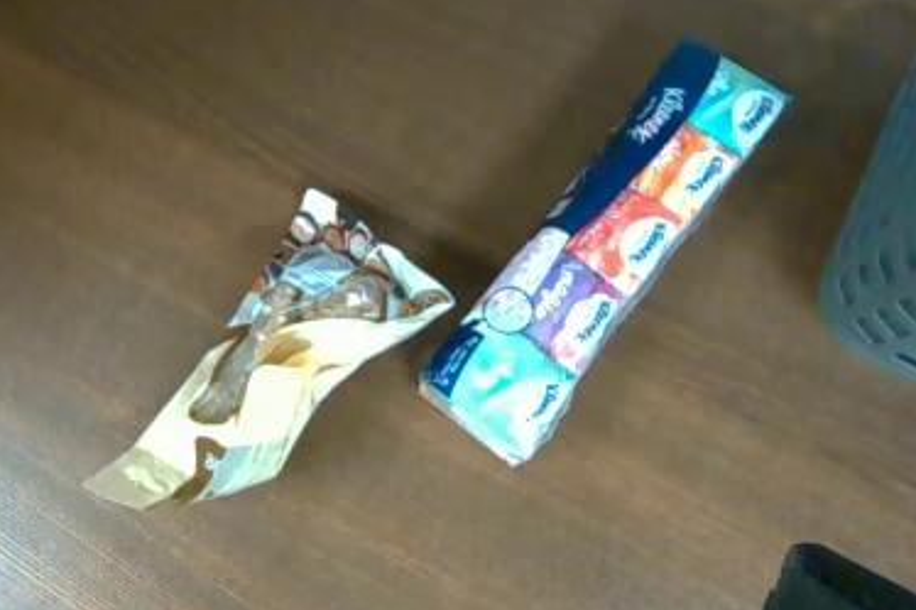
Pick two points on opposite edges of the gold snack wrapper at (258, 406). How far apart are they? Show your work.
Actual span ≈ 17.7 cm
Endpoints: (186, 502), (382, 245)
Span in the image = √((382 − 186)² + (502 − 245)²) = 323 px
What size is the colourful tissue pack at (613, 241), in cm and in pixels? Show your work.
Actual span ≈ 26.5 cm
Endpoints: (467, 427), (748, 71)
Span in the image = √((748 − 467)² + (427 − 71)²) = 454 px
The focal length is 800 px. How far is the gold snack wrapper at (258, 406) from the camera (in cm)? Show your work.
Distance from the camera = focal length × actual span / span in the image = 800 × 17.7 / 323 = 43.8 cm
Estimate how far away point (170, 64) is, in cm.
53.8
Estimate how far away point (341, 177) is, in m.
0.515
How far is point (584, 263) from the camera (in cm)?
43.4
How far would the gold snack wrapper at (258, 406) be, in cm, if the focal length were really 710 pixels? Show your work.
Distance from the camera = focal length × actual span / span in the image = 710 × 17.7 / 323 = 38.9 cm
